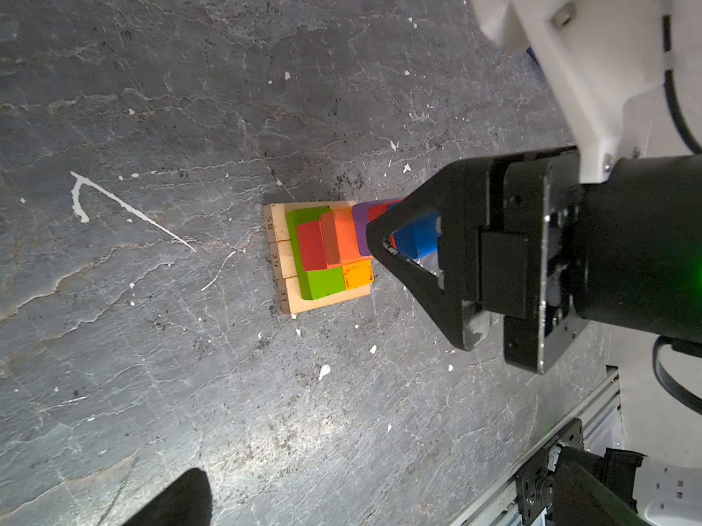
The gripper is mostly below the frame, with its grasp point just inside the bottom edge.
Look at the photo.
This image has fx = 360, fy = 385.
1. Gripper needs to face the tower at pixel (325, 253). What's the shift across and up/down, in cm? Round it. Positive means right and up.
-3, +0
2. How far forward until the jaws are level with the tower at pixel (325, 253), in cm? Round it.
15
